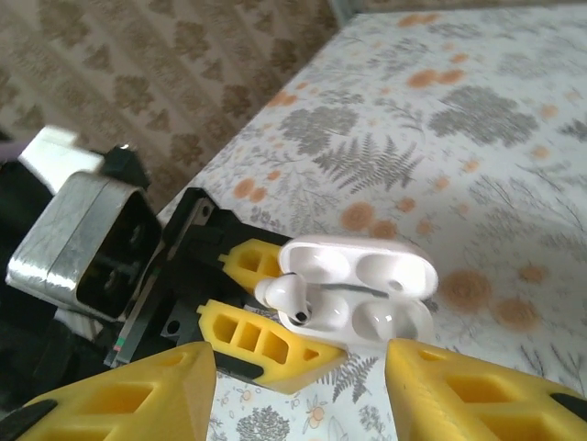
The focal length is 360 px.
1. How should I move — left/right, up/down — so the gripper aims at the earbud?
That's 0.5 centimetres to the left and 0.0 centimetres up.
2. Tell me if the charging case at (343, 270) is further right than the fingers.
yes
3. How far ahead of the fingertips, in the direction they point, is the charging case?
Around 3.4 centimetres to go.
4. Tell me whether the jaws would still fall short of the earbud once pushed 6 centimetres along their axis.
no
